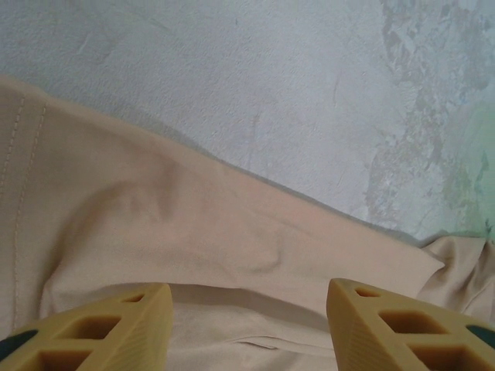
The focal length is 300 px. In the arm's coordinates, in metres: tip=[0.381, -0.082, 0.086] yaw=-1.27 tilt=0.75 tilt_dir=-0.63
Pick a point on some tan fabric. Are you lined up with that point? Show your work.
Tan fabric: at (110, 208)
Spot straight below the gripper: (166, 249)
Offset right in the image ≈ -0.026 m
Offset up in the image ≈ 0.022 m
Image right, in the arm's axes = (cos(yaw), sin(yaw)) = (cos(-1.27), sin(-1.27)) = (0.296, -0.955)
Image up, in the arm's axes = (-sin(yaw), cos(yaw)) = (0.955, 0.296)
Move = offset right × image right + offset up × image up = -0.026 × (0.296, -0.955) + 0.022 × (0.955, 0.296) = (0.013, 0.031) m
Target = tip + move = (0.381, -0.082) + (0.013, 0.031) = (0.394, -0.051) m
Length of the move = √(0.013² + 0.031²) = 0.034 m
Lined up (within 0.02 m)? 0.034 ≥ 0.02, so no
